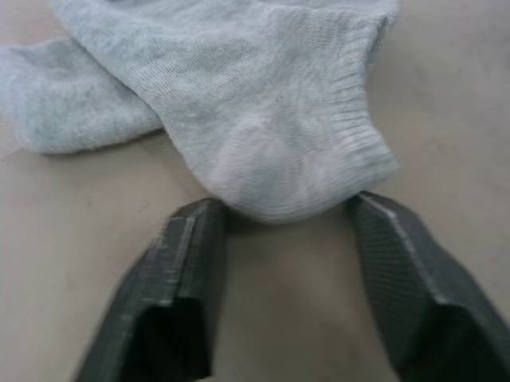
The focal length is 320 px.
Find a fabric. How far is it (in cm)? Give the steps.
Location: (252, 83)
Endpoints: (5, 111), (367, 111)
Size in pixels = 367 - 5 = 362 px
Actual size ≈ 12.6 cm
Distance from the camera = focal length · actual size / size in pixels = 320 · 12.6 / 362 = 11.1 cm
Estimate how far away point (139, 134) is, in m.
0.115
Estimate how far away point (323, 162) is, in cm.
9.1
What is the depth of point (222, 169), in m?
0.093
